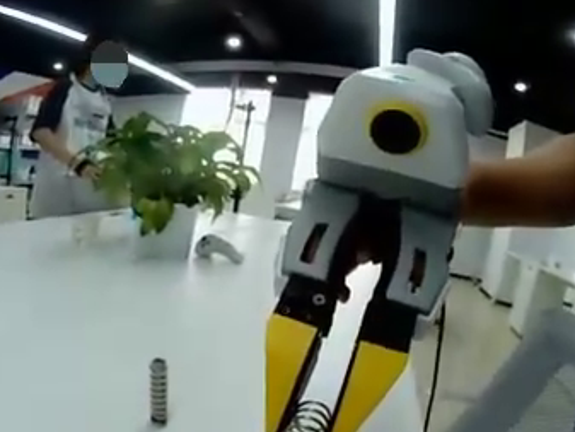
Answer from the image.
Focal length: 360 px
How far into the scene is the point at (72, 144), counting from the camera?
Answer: Approximately 1200 mm.
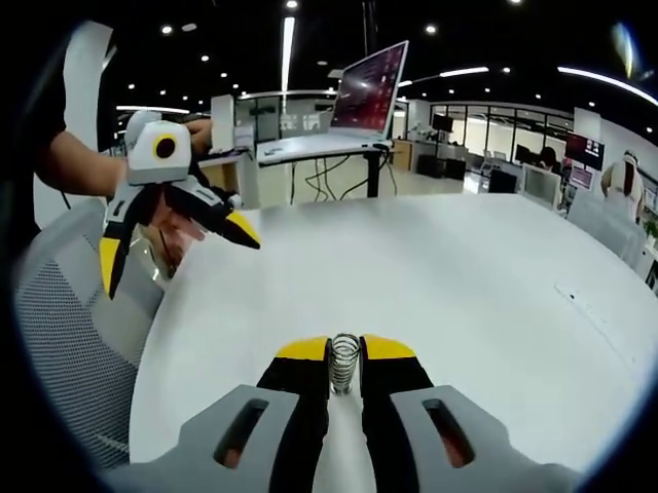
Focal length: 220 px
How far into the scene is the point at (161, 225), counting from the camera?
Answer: Approximately 219 mm.
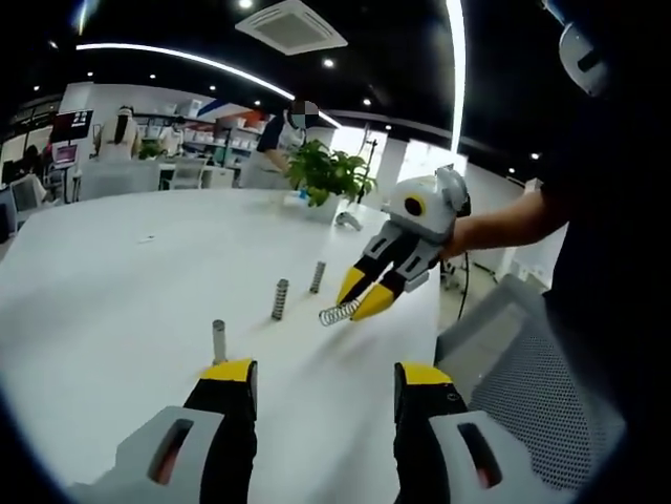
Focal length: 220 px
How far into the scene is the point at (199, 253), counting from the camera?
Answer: Approximately 382 mm.
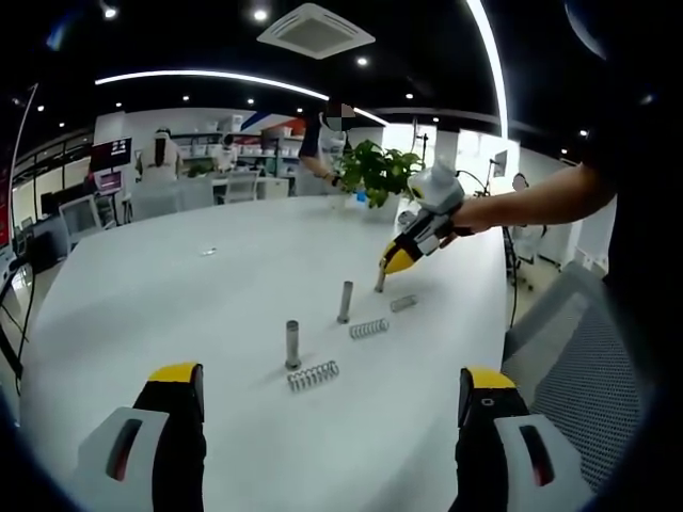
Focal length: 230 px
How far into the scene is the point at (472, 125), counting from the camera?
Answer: Approximately 3862 mm.
